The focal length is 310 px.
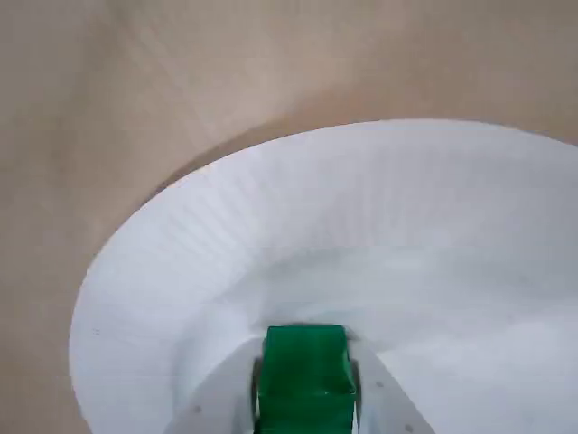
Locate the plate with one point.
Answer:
[406,226]

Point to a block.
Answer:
(306, 380)

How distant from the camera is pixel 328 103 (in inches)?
2.74
